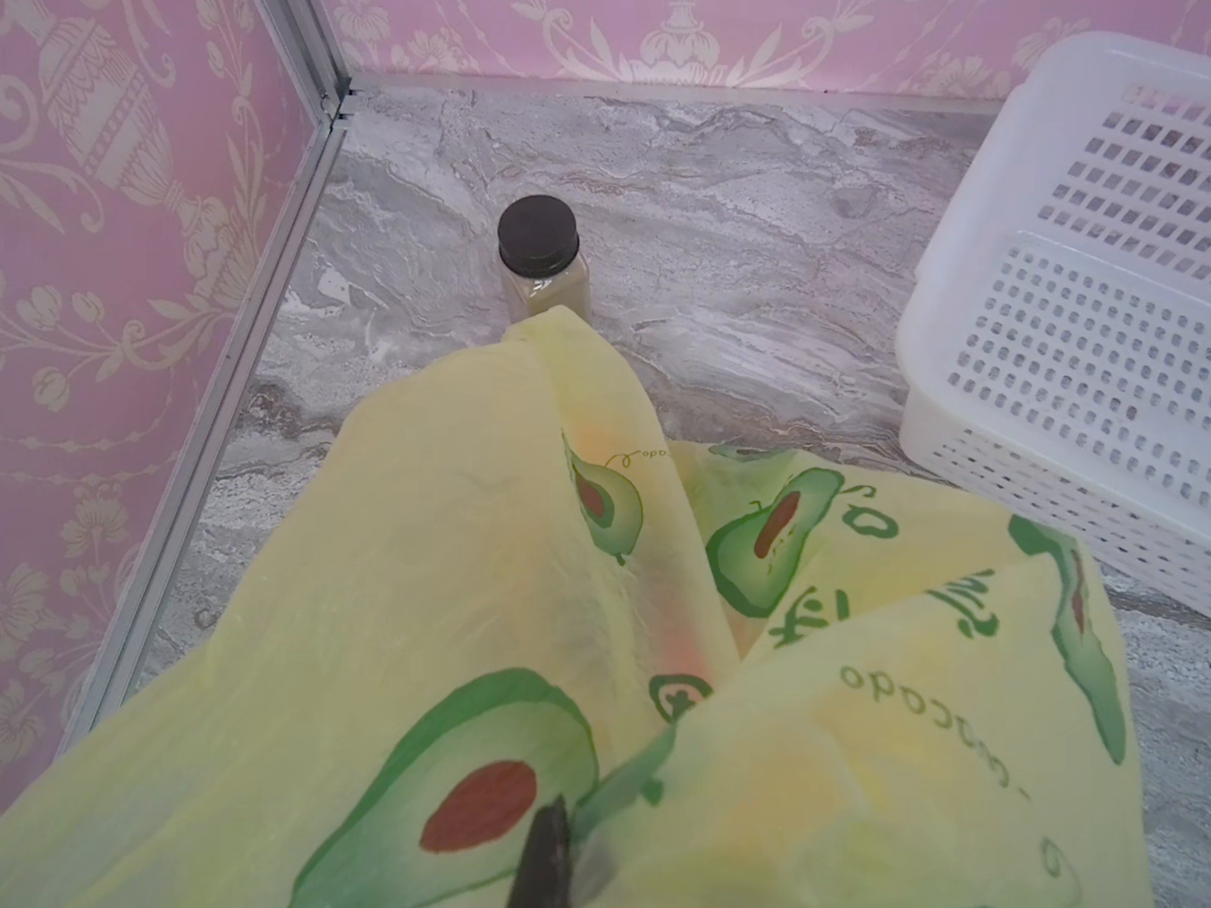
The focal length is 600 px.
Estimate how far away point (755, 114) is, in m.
0.48
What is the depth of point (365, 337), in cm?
43.1
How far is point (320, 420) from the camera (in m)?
0.41
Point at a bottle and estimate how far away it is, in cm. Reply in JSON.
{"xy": [537, 223], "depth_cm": 31.9}
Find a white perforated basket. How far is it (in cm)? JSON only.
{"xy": [1169, 328], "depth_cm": 38.0}
